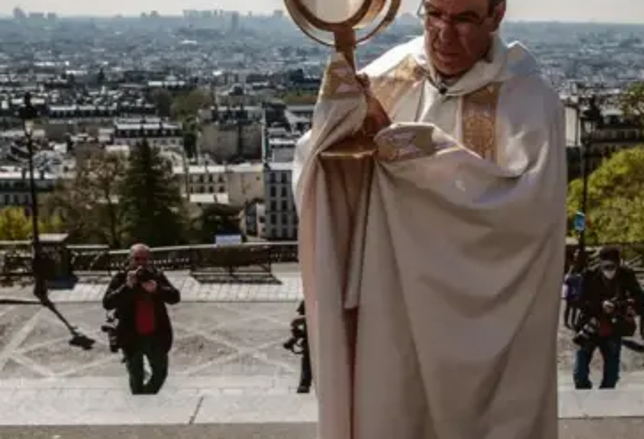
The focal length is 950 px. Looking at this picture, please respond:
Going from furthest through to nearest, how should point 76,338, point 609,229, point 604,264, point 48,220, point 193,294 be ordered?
point 48,220 > point 609,229 > point 193,294 > point 76,338 > point 604,264

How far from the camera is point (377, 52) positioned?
393 centimetres

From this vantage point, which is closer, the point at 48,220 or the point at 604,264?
the point at 604,264

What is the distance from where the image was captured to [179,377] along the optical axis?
1619 cm

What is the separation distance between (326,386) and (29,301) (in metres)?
22.9

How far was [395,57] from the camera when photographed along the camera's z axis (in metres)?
3.33

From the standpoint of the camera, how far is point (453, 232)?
294 centimetres

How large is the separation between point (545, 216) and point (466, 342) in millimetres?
473

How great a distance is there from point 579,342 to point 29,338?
617 inches

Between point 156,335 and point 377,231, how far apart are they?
5.26 m

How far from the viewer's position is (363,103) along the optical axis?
2.83m

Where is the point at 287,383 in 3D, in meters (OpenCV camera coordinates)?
(-0.50, 2.41, 14.08)

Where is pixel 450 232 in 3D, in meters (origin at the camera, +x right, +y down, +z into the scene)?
(0.40, 0.04, 2.94)

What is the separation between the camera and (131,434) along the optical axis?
16.5 feet

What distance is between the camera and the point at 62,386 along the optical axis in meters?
5.87

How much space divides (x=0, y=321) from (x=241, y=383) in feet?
35.4

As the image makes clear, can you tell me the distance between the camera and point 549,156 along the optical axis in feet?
9.67

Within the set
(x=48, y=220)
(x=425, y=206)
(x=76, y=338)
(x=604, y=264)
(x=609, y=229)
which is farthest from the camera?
(x=48, y=220)

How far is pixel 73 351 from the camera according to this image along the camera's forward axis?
19.7m

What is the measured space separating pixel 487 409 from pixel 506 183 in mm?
757

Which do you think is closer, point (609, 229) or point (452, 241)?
point (452, 241)

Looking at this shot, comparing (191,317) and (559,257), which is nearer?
(559,257)

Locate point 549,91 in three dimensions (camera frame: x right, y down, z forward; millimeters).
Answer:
(750, -426, 3079)
